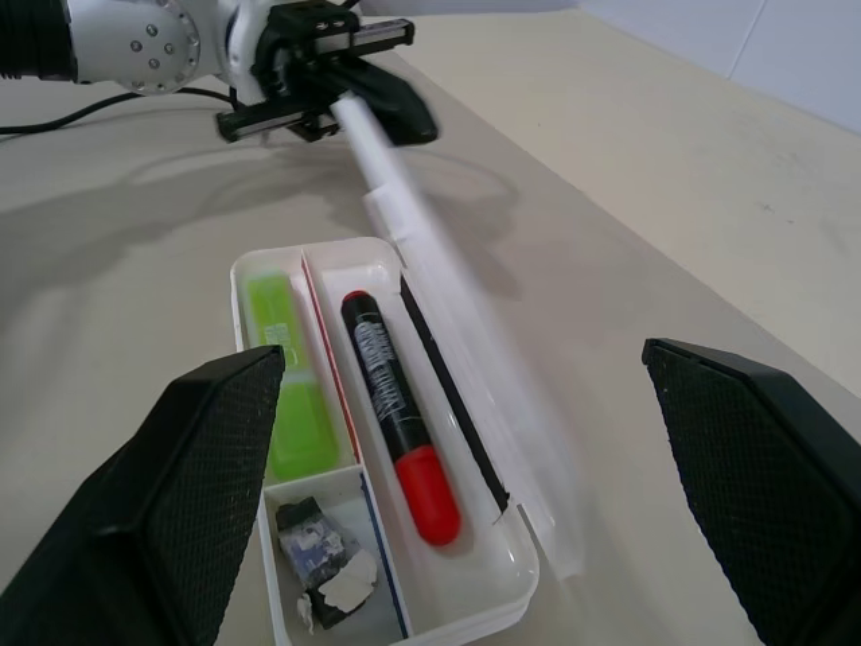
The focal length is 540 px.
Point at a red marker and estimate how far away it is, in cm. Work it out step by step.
Pixel: (397, 431)
Edges: (379, 426), (418, 412)
Size in pixels = √((418 - 379)² + (426 - 412)²) = 41 px
True size ≈ 1.8 cm
Distance = focal length · true size / size in pixels = 540 · 1.8 / 41 = 23.7 cm
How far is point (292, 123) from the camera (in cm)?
29.9
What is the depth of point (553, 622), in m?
0.183
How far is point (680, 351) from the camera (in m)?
0.092
